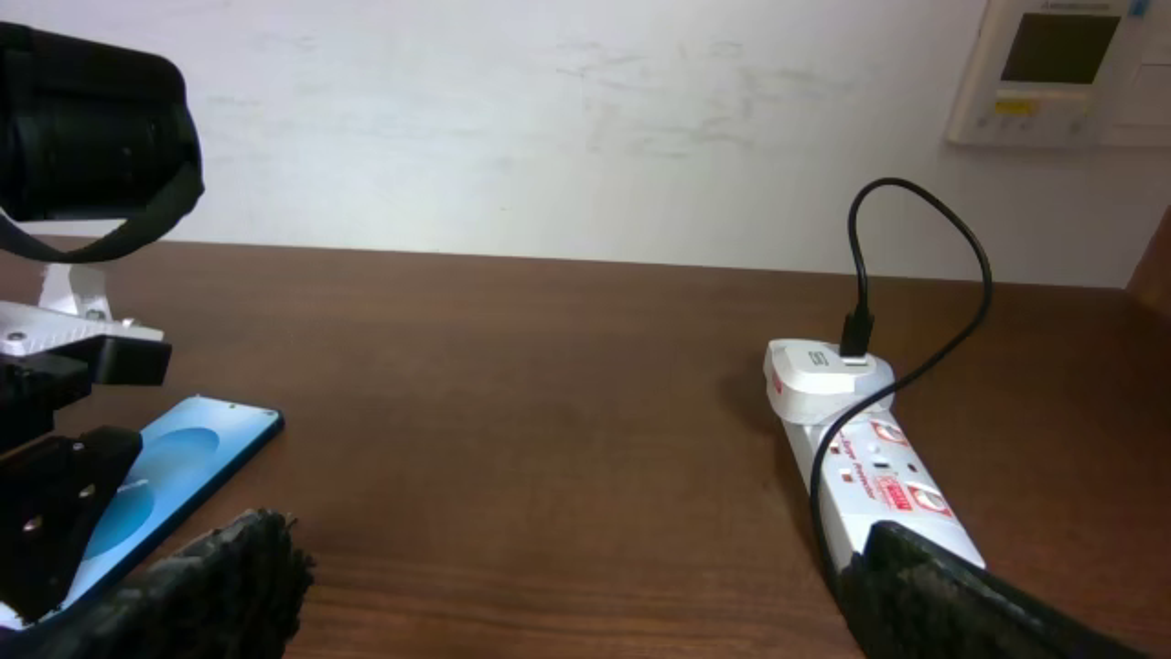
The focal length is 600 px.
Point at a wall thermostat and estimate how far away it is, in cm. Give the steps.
Location: (1054, 61)
Edge pixels: (966, 73), (1133, 73)
Apparent size = 1133 - 966 = 167 px
Real size: about 14.0 cm
Depth = focal length * real size / apparent size = 600 * 14.0 / 167 = 50.3 cm
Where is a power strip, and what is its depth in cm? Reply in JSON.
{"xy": [880, 486], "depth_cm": 31.3}
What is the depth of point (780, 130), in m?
0.558
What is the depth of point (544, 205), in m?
0.601
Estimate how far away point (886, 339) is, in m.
0.507
